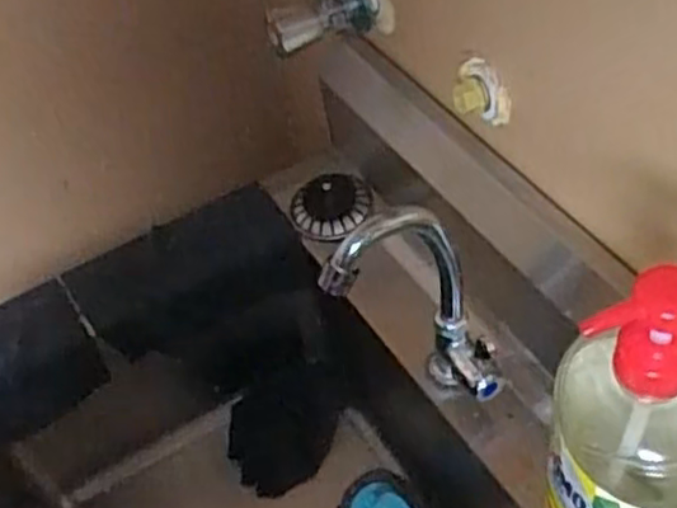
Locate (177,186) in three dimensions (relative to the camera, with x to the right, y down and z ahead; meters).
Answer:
(-0.168, -0.070, 0.907)

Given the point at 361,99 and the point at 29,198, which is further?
the point at 29,198

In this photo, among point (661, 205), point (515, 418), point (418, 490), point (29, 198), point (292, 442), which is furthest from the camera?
point (29, 198)

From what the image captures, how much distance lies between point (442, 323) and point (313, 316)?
0.231m

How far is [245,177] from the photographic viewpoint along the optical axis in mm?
859

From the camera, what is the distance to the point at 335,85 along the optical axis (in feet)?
2.422

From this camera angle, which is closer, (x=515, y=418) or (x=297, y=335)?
(x=515, y=418)

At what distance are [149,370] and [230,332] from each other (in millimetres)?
82

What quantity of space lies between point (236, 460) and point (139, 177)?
0.313 meters

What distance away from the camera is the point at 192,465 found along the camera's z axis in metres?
0.830

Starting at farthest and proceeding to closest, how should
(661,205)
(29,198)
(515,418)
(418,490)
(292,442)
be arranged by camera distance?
(29,198) → (292,442) → (418,490) → (515,418) → (661,205)

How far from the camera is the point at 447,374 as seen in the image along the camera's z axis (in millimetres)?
625

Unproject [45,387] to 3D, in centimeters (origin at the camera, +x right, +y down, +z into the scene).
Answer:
(-23.8, 11.0, 70.3)

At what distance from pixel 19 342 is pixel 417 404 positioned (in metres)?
0.370

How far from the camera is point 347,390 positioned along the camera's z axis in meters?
0.837

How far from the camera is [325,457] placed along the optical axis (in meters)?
0.821

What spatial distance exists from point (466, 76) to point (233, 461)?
44.6 cm

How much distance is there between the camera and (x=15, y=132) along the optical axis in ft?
2.927

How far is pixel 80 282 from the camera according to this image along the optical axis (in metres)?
0.758

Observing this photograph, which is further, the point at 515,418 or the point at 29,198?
the point at 29,198

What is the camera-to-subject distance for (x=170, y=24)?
2.388ft

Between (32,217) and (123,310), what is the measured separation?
0.272m

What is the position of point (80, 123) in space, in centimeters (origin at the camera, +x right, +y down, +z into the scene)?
(-25.4, -12.8, 86.6)
